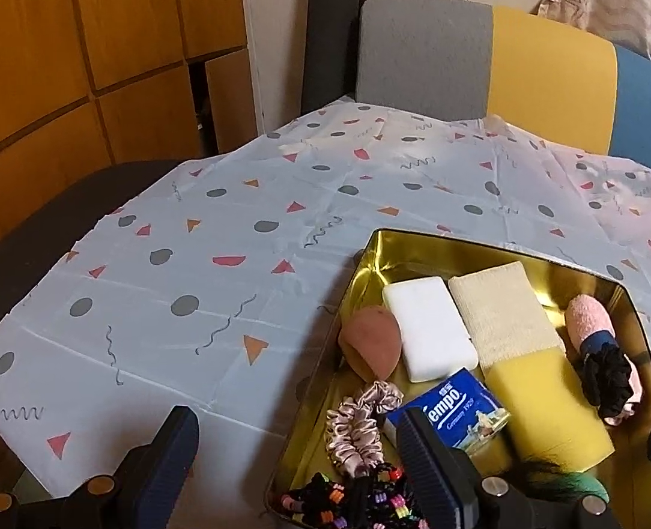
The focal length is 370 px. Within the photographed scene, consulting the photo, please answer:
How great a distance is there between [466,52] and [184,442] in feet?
3.581

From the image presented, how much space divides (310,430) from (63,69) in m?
0.885

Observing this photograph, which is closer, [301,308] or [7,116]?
[301,308]

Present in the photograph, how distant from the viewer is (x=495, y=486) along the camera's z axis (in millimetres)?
69

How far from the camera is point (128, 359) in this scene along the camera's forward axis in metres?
0.295

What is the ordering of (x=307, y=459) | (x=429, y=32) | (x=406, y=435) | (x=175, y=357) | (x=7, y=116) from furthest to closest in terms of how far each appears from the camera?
1. (x=429, y=32)
2. (x=7, y=116)
3. (x=175, y=357)
4. (x=307, y=459)
5. (x=406, y=435)

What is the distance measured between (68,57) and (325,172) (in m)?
0.665

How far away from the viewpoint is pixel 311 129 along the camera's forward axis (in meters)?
0.805

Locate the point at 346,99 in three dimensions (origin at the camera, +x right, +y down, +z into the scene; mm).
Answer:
(72, -507, 1052)

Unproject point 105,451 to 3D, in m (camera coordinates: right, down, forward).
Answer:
(-0.171, 0.142, 0.223)

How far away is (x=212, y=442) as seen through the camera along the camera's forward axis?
236 mm

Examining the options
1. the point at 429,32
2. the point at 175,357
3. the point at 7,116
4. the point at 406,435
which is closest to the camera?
the point at 406,435

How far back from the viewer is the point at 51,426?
0.234 metres

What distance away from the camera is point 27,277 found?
16.15 inches

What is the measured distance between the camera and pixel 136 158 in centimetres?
90.8

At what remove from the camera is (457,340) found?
0.278 metres

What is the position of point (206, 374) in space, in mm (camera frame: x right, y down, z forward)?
(-98, 91, 285)

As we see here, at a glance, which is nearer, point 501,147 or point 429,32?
point 501,147

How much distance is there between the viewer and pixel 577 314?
286 mm

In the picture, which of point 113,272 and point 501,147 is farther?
point 501,147

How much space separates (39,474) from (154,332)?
7.03 inches

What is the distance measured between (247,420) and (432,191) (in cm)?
41.9

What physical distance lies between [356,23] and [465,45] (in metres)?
0.353
